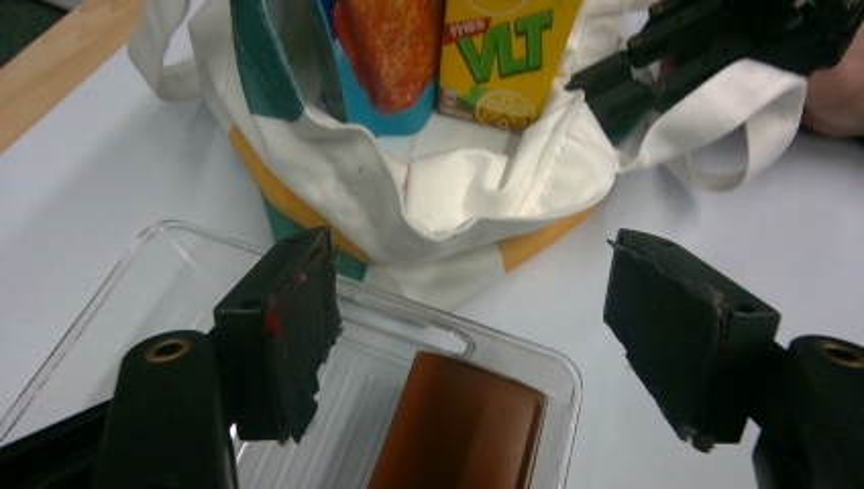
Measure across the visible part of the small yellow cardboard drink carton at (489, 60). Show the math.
Real size ≈ 6.2 cm
Edges: (442, 57), (558, 66)
Size in the image = sqrt((558 - 442)^2 + (66 - 57)^2) = 116 px
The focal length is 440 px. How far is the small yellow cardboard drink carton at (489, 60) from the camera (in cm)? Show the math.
Depth = focal length * real size / size in the image = 440 * 6.2 / 116 = 23.5 cm
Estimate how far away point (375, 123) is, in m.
0.261
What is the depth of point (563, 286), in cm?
23.8
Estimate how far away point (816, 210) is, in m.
0.270
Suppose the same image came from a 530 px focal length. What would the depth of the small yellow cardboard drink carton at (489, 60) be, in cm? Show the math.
Depth = focal length * real size / size in the image = 530 * 6.2 / 116 = 28.3 cm
